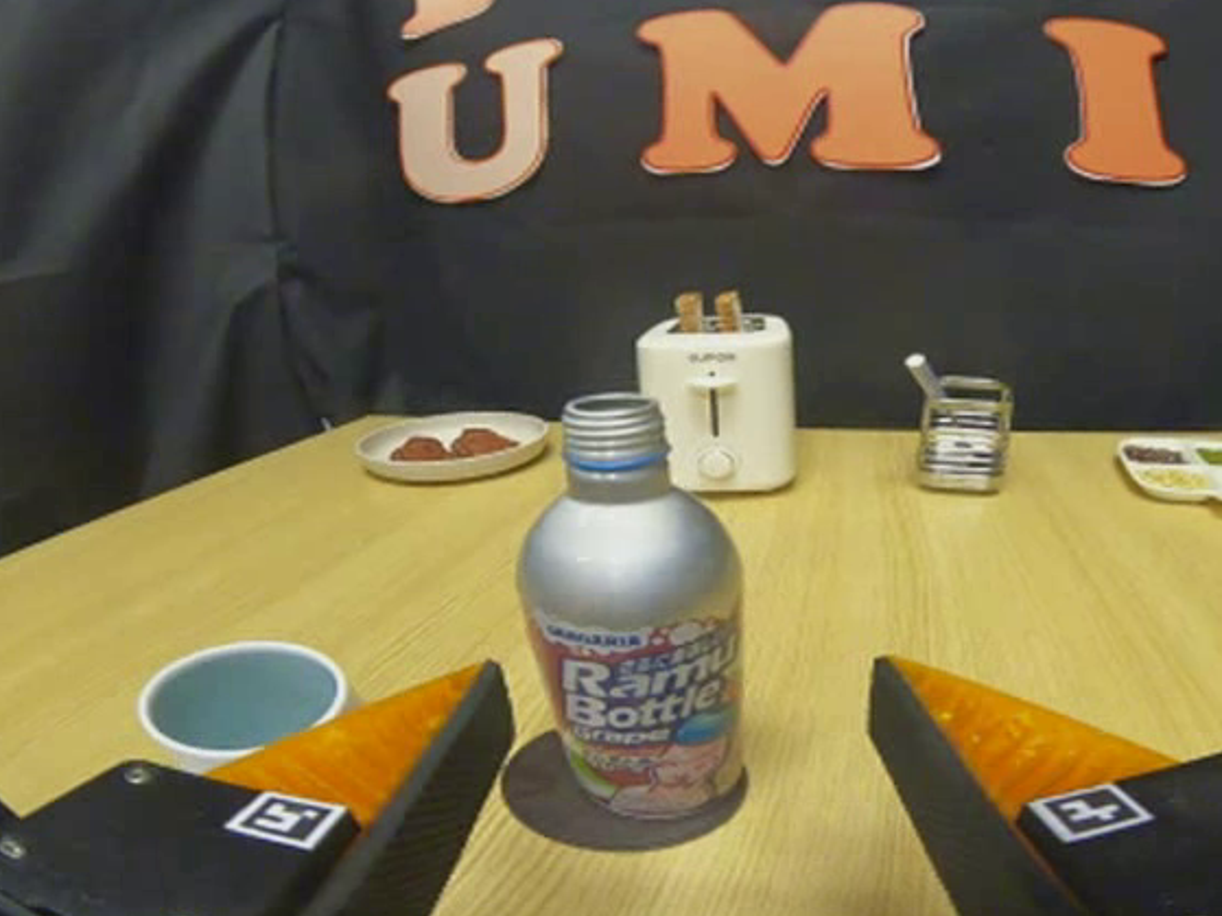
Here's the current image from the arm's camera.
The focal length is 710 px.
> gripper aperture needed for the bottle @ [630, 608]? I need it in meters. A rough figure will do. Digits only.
0.07
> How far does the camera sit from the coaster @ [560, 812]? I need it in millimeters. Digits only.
247
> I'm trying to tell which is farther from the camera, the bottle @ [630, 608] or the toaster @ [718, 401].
toaster
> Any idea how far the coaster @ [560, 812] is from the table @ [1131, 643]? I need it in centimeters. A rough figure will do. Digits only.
33
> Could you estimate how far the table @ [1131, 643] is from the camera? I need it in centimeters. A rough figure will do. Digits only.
32
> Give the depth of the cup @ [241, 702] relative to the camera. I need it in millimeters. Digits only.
209
